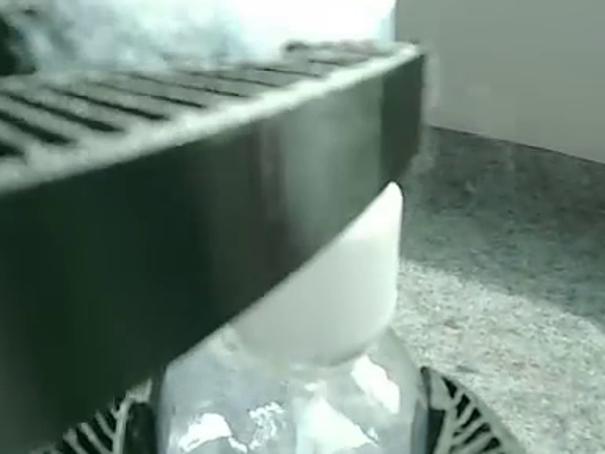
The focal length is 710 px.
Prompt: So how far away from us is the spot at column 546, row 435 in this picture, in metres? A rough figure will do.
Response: I'd say 0.27 m.

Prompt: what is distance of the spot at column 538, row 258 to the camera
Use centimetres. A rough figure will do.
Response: Looks like 36 cm.

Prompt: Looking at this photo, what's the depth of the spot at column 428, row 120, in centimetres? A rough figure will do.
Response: Roughly 48 cm.

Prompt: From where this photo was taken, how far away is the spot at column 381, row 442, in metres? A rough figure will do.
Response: Looks like 0.11 m.

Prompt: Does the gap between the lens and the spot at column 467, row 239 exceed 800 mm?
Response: no

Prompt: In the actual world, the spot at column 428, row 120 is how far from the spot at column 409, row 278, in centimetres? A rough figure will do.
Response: Around 17 cm, point to point.

